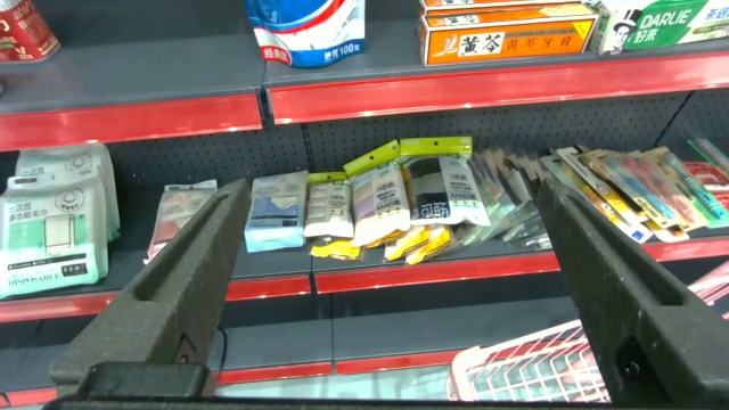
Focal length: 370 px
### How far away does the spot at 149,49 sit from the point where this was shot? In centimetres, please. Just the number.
48.2

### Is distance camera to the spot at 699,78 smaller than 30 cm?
no

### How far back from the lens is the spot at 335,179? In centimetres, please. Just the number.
85.6

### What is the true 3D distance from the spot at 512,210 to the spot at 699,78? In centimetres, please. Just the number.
34.8

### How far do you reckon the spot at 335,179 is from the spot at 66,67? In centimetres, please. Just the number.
51.1

